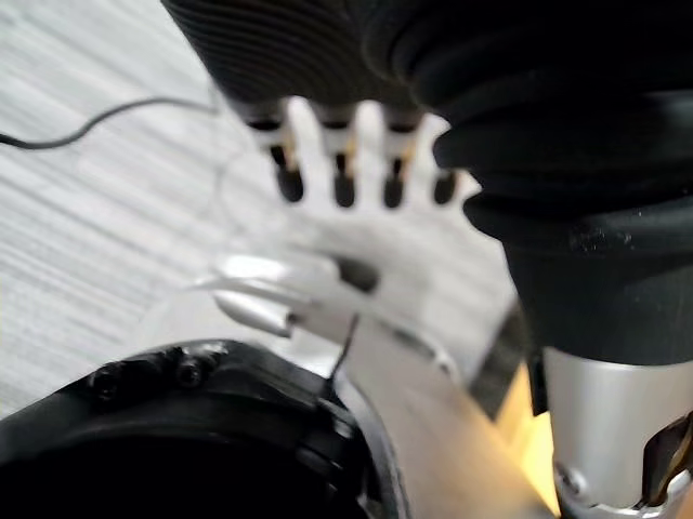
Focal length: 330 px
Pick the nearer of the spot at pixel (272, 428) and the spot at pixel (417, 268). The spot at pixel (272, 428)
Taking depth into account, what's the distance between the spot at pixel (108, 209) and the spot at pixel (360, 425)? 55.9cm
How much distance separates the camera from the spot at pixel (360, 425)? 9.7cm
The spot at pixel (108, 209) is how far from the camera? 49.4cm
How far does the camera sit from the spot at pixel (61, 53)? 48.6cm
